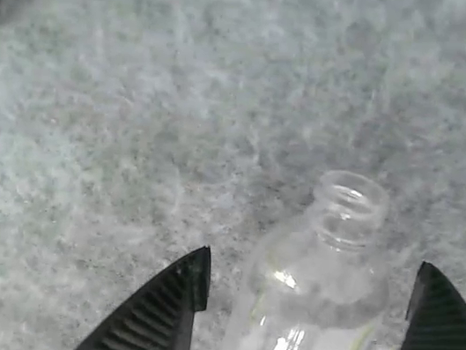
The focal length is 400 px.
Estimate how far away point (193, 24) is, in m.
0.11
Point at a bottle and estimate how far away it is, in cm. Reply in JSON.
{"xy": [313, 299], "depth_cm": 13.5}
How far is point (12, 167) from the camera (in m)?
0.13
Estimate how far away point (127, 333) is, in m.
0.09
